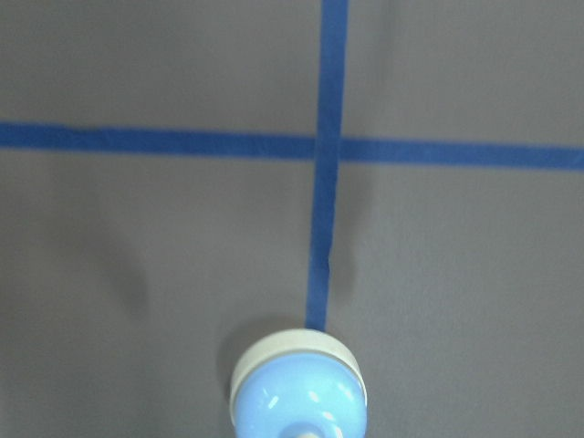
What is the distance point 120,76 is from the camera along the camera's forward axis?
0.516ft

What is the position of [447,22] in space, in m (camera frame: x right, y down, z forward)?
(0.059, -0.075, 0.159)

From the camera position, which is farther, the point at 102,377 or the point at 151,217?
the point at 102,377

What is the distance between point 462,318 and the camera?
20.1 cm

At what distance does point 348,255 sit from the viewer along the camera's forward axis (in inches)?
7.36

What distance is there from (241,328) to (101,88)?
0.379 ft

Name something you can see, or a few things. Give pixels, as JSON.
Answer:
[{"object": "bell", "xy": [300, 393]}]

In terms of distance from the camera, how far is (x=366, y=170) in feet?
0.576

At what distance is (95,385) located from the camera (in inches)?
7.80

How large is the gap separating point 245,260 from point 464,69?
0.118m

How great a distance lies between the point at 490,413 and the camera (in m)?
0.221

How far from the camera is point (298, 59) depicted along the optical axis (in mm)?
160

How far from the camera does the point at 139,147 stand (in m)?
0.166

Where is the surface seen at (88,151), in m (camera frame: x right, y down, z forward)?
(-0.080, -0.027, 0.165)

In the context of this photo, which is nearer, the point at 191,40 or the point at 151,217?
the point at 191,40

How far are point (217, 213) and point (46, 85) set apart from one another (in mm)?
79

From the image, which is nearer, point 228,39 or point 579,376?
point 228,39

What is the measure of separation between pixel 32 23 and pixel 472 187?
18.1 cm
